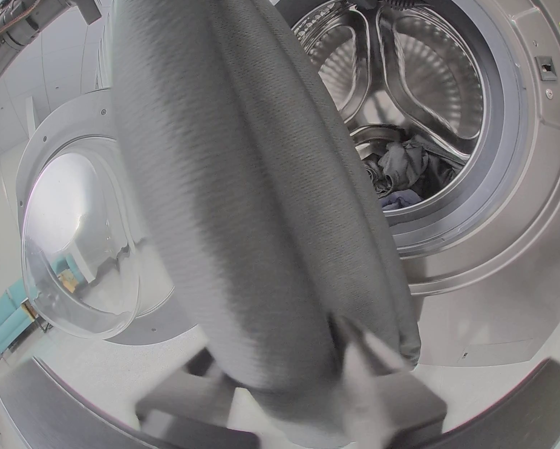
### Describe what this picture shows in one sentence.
A gripper holds a piece of grey fabric in front of an open front-loading washing machine with some dark clothes inside.

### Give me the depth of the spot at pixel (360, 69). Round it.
31 centimetres

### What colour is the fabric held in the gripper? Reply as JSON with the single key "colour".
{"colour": "grey"}

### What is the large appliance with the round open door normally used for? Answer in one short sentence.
It is normally used for washing clothes.

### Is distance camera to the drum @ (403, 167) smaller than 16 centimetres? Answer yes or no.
no

